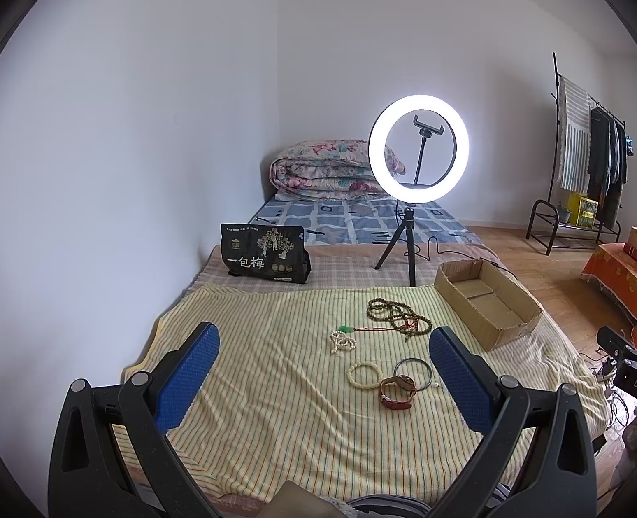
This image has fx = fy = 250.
<question>Calculate the distance from the spot at <420, 289> to the spot at <145, 379>. (in meters) Round it.</question>
<answer>0.63</answer>
<question>Would the spot at <427, 275> be more than 0.3 m from the camera in this shot?</question>
<answer>Yep</answer>
<question>So how far away from us is the spot at <358, 327> in this picture (meters)? Round it.</question>
<answer>0.50</answer>
<question>Report the depth value at the spot at <192, 100>. (in meters) Round it.</question>
<answer>0.54</answer>
<question>Kindly provide the distance between the spot at <192, 100> and the spot at <358, 327>. (in meters) Round it.</question>
<answer>0.73</answer>
